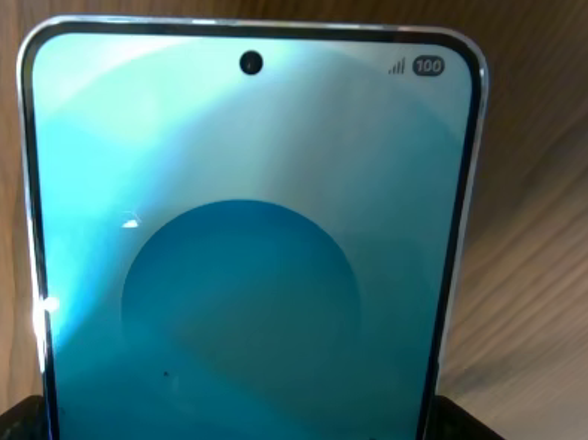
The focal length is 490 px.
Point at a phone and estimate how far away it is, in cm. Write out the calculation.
Pixel: (250, 149)
Endpoints: (33, 269), (454, 269)
Size in the image = 454 − 33 = 421 px
Actual size ≈ 7.0 cm
Depth = focal length × actual size ÷ size in the image = 490 × 7.0 ÷ 421 = 8.1 cm
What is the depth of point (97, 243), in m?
0.079
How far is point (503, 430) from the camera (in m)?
0.317
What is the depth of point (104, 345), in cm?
8.5
